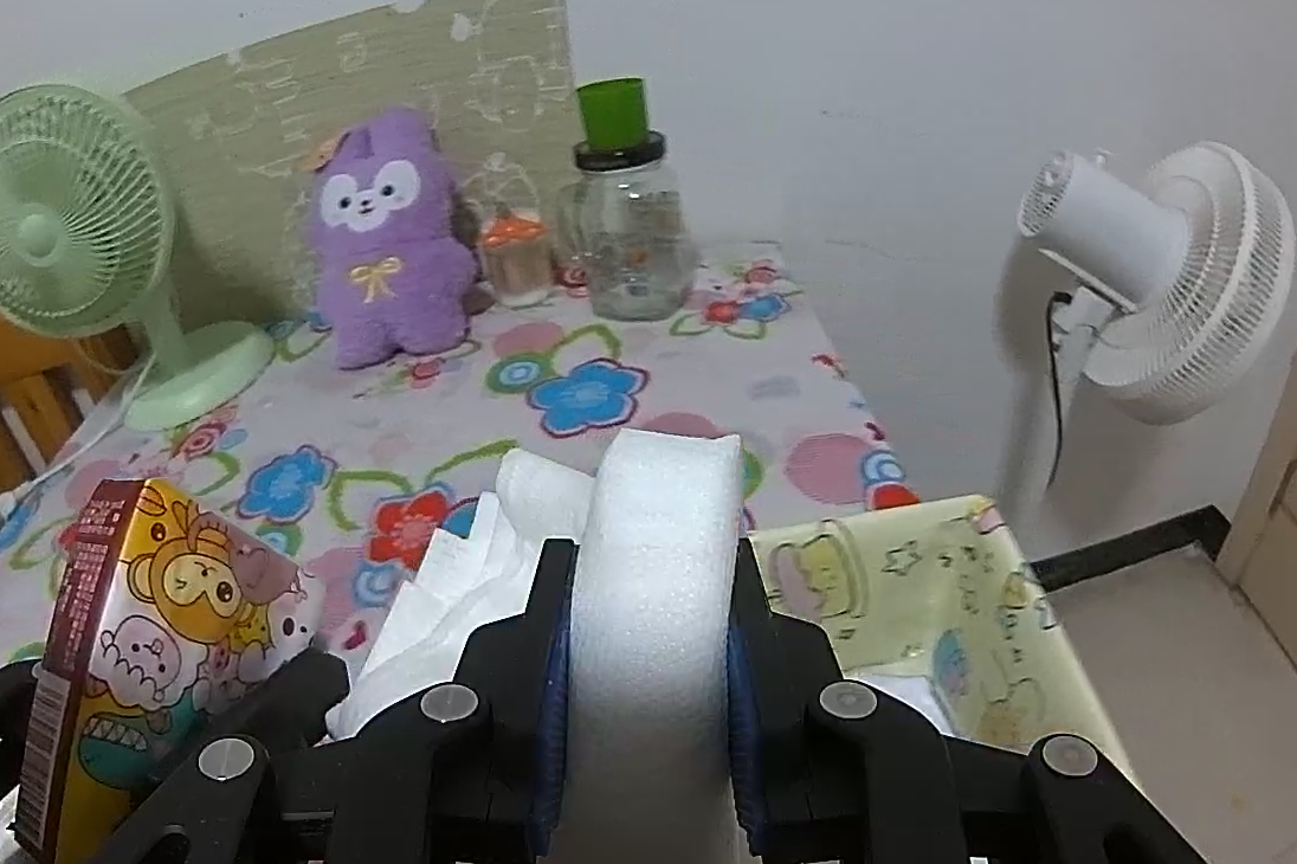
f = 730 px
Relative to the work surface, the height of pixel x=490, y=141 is 13.2 cm.
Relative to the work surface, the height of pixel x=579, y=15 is 23.5 cm.
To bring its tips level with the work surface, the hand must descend 17.4 cm.
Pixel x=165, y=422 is 0.0 cm above the work surface.
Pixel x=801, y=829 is 19.8 cm above the work surface.
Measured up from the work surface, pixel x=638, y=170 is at 12.2 cm.
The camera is 27.3 cm above the work surface.
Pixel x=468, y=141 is 13.7 cm above the work surface.
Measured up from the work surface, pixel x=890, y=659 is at 2.7 cm.
